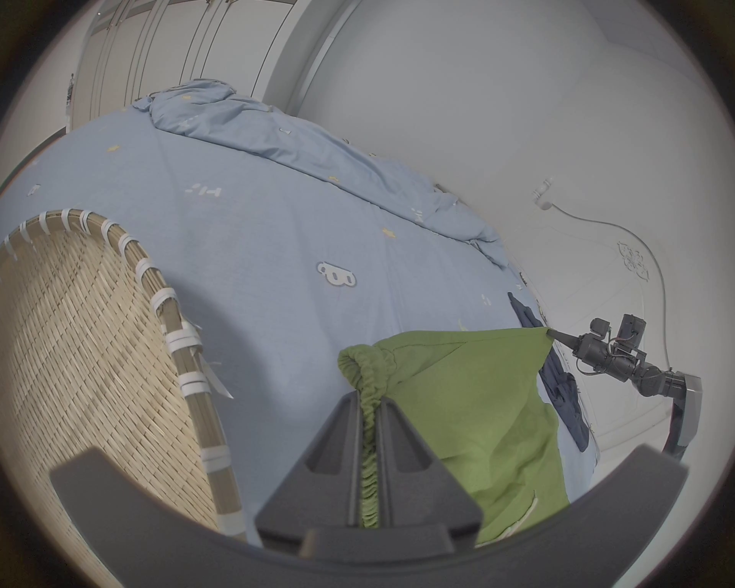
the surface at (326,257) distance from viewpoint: 0.25 m.
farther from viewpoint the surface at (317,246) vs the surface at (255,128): The surface at (255,128).
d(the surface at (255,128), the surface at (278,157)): 0.12 m.
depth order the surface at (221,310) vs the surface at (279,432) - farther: The surface at (221,310).
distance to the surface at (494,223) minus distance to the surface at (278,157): 0.90 m.
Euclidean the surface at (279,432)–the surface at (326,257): 0.20 m.
